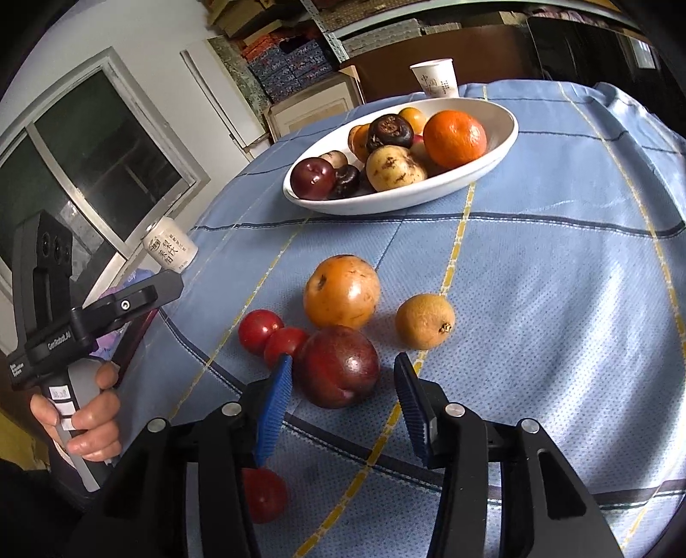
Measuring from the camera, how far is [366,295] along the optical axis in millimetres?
135

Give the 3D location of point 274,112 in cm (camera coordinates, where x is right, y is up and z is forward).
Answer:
(-42.4, 107.8, 127.5)

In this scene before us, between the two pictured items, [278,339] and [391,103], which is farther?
[391,103]

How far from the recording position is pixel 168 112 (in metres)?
0.917

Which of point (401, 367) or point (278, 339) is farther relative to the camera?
point (278, 339)

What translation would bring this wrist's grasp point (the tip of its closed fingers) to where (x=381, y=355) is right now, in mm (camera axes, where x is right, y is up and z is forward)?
(18, 3, 9)

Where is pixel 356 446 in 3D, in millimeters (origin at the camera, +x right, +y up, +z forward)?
(6, -74, 112)

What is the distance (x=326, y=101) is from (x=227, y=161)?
651 mm

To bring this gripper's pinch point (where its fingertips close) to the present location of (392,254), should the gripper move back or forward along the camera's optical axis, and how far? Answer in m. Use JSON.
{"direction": "forward", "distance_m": 0.050}

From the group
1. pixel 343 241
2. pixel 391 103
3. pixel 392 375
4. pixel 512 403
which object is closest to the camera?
pixel 512 403

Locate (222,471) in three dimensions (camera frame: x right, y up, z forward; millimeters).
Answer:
(-30, -44, 49)

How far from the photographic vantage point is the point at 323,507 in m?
0.096

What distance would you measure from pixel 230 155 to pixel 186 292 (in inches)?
52.64

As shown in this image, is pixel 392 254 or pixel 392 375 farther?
pixel 392 254

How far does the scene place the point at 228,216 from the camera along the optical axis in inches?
15.91

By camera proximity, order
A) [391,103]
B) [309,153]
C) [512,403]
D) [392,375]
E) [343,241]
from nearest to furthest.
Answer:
[512,403]
[392,375]
[343,241]
[309,153]
[391,103]

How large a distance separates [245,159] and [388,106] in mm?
1223

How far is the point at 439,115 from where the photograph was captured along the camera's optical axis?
5.67 inches

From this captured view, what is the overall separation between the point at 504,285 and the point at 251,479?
166mm

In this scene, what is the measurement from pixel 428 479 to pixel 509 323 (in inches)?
3.31

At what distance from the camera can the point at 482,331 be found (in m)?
0.119

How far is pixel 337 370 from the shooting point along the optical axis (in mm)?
108

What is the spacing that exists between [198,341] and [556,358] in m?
0.276

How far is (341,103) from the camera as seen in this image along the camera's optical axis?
108.2cm

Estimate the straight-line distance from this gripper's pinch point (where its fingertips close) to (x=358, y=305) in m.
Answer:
0.031

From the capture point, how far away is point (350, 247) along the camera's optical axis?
0.671ft

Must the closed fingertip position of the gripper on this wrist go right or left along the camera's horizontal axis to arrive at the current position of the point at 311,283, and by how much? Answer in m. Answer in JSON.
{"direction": "left", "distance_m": 0.020}
